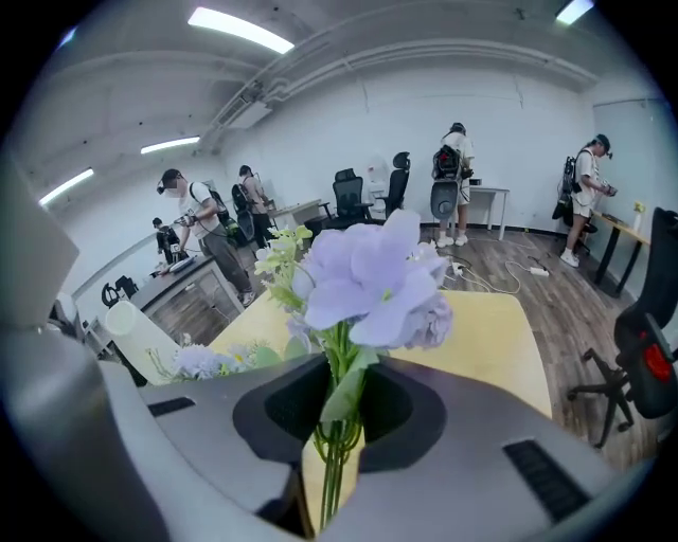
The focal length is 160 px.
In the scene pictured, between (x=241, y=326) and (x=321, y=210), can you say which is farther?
(x=321, y=210)

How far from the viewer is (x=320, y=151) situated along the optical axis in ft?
9.535

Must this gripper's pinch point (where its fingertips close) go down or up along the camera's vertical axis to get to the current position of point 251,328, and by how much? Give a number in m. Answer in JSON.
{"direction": "down", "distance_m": 0.094}

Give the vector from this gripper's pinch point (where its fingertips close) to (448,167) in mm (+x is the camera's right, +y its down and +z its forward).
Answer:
(1277, -1290, 1371)

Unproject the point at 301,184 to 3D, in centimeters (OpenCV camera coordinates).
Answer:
(-93.1, -209.9, 348.3)

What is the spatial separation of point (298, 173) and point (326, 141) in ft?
3.284

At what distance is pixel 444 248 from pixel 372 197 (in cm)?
155.6

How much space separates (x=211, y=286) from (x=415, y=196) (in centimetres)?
414.7

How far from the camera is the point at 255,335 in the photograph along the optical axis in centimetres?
35.9

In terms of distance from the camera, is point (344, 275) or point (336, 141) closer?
point (344, 275)

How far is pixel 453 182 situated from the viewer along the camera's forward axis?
144.0 centimetres

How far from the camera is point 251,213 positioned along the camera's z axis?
7.825 feet

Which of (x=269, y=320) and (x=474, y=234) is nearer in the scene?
(x=269, y=320)

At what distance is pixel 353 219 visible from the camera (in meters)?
2.448

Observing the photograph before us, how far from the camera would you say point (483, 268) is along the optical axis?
156.3cm

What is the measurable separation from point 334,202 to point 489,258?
10.148ft

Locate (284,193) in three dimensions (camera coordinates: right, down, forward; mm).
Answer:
(-1448, -2060, 3774)

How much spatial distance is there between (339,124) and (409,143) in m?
1.392

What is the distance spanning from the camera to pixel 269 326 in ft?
1.249

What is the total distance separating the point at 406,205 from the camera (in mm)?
2877

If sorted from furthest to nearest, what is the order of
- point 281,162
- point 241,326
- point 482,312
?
point 281,162
point 241,326
point 482,312

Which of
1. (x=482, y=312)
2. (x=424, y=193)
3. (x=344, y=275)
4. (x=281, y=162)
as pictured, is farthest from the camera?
(x=281, y=162)

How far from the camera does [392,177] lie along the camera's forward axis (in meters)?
1.566

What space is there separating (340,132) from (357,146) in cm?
45.8

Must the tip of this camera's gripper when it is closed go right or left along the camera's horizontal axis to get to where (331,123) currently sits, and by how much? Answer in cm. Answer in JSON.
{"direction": "left", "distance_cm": 18.1}

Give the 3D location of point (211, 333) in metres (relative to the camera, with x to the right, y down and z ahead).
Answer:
(-1.477, 0.700, 1.480)

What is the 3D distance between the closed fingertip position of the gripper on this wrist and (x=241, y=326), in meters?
0.400
